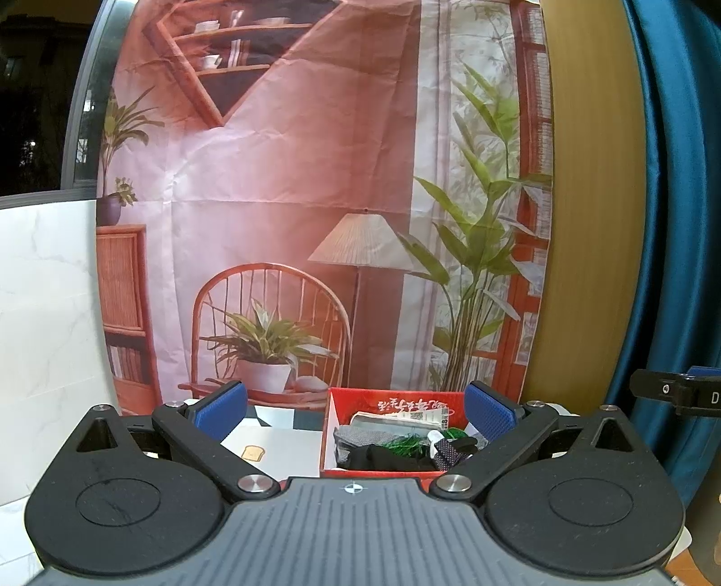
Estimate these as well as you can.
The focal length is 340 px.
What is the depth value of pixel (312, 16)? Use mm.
About 674 mm from the camera.
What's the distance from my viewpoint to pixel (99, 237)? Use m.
I'd say 0.825 m.
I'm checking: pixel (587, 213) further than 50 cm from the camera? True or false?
True.
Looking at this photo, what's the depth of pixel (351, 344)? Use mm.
Around 864 mm.
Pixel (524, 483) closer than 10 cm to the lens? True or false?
True.
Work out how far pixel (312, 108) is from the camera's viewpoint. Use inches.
The depth is 29.1 in.
